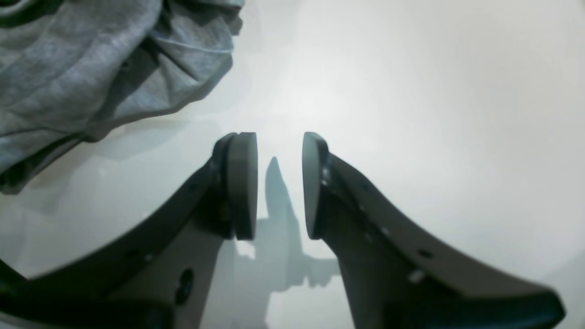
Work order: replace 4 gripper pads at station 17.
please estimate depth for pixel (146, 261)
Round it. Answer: 5 cm.
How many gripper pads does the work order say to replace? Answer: The work order says to replace 4 gripper pads.
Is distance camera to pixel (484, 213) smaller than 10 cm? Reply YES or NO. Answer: NO.
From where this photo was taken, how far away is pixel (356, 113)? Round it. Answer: 18 cm.
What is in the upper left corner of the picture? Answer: Crumpled grey fabric
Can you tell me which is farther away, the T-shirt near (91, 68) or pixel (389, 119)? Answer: Pixel (389, 119).
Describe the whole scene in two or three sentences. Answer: A black two-fingered gripper reaches in from the bottom of the view, with its jaws open and nothing between them. Below it is a smooth, pale surface that is mostly bare, with a crumpled grey cloth at the upper left. Soft shadows fall on the surface near the gripper and the cloth.
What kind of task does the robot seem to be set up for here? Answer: Handling or folding cloth
